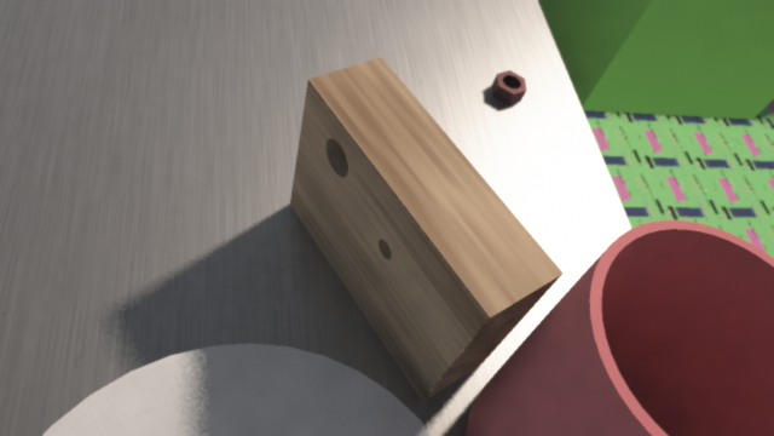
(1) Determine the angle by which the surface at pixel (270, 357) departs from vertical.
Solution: About 70°.
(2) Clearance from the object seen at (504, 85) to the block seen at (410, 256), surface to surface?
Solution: About 0.124 meters.
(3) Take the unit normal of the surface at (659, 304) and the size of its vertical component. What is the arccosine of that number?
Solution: About 89°.
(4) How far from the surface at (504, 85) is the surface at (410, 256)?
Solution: About 0.200 meters.
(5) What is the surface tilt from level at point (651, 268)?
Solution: About 89°.
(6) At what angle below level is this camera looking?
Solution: About 54°.
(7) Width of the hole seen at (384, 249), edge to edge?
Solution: About 0.009 meters.
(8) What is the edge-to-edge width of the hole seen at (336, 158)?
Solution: About 0.017 meters.
